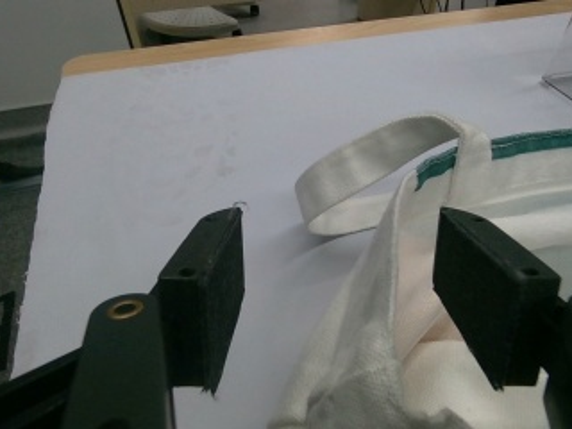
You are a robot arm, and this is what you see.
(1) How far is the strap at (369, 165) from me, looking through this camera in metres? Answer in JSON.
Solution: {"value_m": 0.180}
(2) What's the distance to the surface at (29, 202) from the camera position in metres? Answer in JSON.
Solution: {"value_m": 1.158}
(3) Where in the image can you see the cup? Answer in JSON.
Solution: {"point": null}
